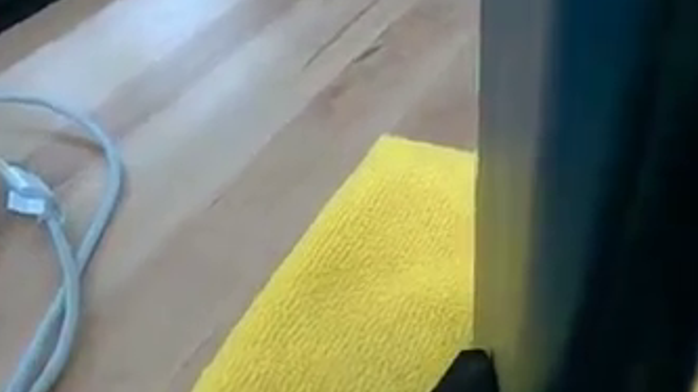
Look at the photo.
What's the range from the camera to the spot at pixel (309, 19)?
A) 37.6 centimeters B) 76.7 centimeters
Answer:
A
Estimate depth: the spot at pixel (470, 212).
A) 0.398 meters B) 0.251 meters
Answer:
B
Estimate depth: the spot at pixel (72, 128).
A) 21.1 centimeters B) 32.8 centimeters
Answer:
B
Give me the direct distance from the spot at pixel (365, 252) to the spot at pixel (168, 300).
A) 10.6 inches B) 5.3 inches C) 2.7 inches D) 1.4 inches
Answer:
C
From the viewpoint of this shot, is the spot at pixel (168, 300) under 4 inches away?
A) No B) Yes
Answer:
A
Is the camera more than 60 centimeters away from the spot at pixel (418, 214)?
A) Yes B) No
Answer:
B
